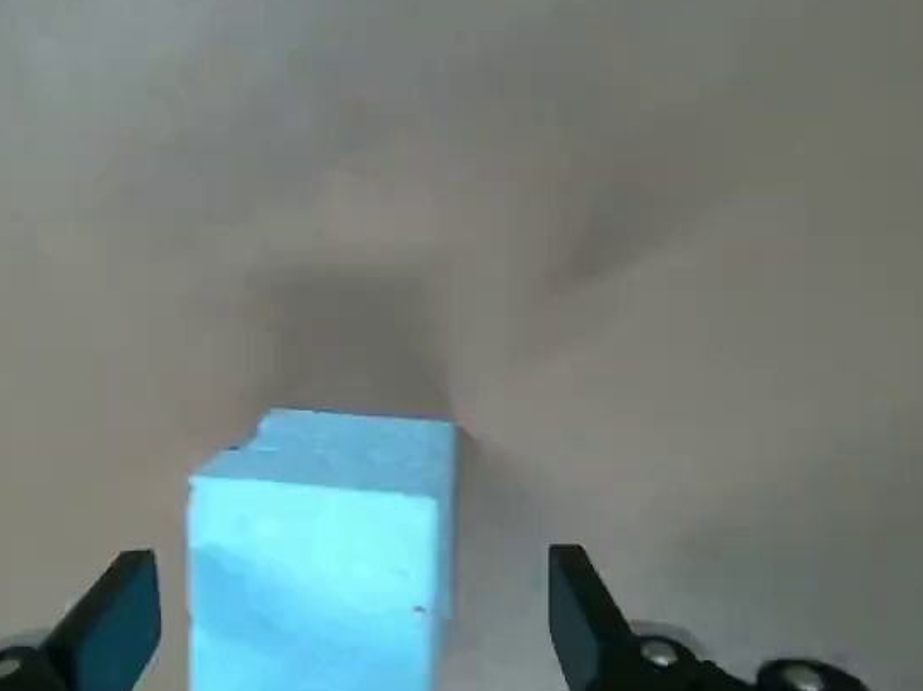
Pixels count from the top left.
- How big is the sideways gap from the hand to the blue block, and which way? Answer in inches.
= left by 0.3
